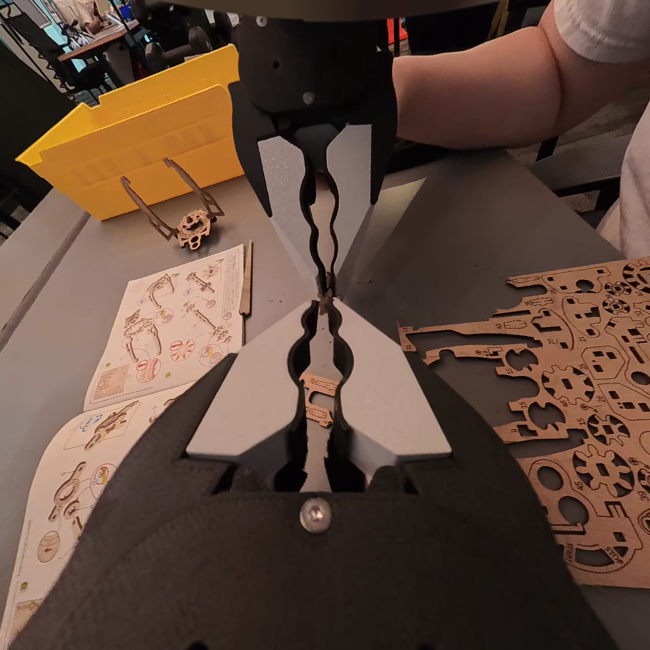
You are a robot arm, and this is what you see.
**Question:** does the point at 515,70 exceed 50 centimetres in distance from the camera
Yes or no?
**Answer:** no

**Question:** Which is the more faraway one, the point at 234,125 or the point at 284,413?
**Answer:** point at 234,125

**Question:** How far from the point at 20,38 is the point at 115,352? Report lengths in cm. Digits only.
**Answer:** 512.3

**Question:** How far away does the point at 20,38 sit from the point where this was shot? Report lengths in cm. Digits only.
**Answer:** 293.0

